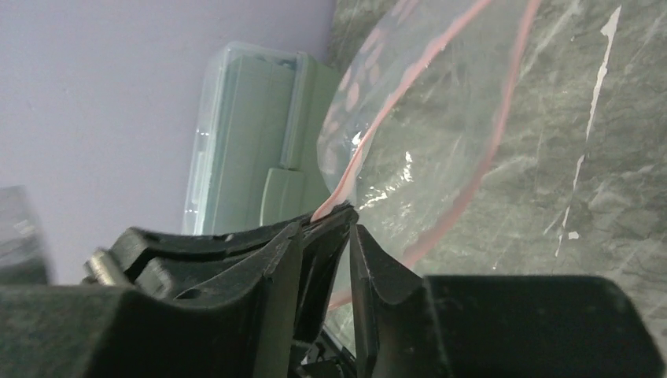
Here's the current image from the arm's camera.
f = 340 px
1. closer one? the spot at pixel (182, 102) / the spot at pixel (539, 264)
The spot at pixel (539, 264)
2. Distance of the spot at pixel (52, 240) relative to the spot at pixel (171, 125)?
269 mm
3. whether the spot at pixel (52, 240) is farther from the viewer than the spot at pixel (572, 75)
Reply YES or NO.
YES
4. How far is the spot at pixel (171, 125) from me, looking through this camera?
611 mm
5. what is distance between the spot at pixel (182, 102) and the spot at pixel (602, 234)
626 mm
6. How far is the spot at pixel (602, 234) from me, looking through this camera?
249 mm
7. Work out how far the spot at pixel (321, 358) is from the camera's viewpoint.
530 mm
